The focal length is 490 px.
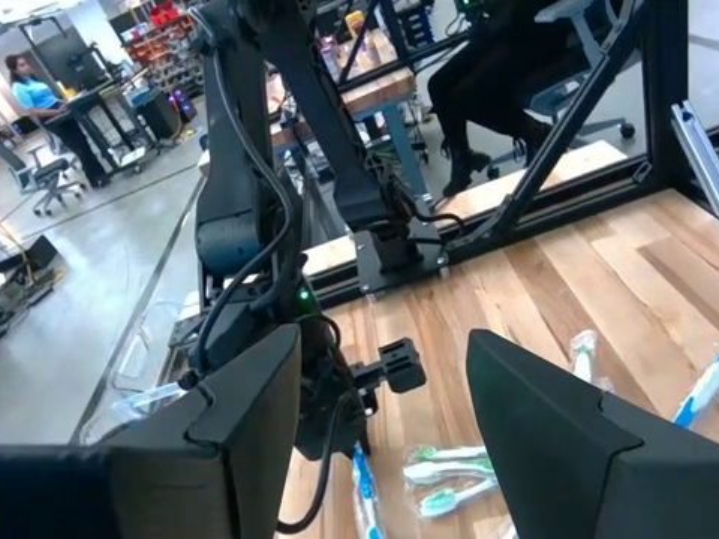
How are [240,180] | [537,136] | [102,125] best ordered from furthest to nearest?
[102,125]
[537,136]
[240,180]

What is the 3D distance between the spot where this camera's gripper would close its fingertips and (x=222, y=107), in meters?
0.329

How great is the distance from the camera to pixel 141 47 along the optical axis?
5276 millimetres

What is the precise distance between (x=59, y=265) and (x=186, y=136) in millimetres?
2387

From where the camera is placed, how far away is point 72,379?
2604mm

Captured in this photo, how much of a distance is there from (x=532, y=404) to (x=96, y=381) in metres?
2.864

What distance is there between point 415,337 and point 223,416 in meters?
0.547

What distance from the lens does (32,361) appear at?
2952mm

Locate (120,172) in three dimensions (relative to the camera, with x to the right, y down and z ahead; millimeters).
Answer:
(-2811, -1136, 5602)

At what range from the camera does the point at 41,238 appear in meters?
4.280

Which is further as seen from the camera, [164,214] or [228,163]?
[164,214]

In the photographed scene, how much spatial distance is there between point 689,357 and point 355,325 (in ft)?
1.231

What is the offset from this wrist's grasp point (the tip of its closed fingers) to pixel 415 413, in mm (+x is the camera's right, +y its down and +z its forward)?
(52, 132, 400)

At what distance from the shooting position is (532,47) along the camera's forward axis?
1.762 meters

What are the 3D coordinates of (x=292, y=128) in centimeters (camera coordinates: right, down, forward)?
(-22.6, -47.6, 163.0)

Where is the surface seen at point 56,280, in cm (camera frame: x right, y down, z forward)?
(-251.4, 9.3, 391.5)

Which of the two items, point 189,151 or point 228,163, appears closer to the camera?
point 228,163

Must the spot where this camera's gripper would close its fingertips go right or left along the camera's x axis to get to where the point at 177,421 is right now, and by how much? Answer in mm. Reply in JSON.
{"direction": "left", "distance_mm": 31}

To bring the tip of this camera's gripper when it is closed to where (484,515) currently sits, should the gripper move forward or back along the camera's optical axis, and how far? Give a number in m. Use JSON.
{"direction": "forward", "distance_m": 0.291}

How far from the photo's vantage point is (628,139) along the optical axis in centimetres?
231.6

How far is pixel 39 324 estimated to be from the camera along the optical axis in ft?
11.038

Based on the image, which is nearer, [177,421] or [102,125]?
[177,421]

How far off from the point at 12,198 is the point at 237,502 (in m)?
6.340

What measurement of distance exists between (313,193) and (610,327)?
6.506 ft

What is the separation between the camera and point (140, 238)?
3.944 meters

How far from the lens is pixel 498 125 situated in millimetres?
2077

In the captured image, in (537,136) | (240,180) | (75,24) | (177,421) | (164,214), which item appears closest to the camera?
(177,421)
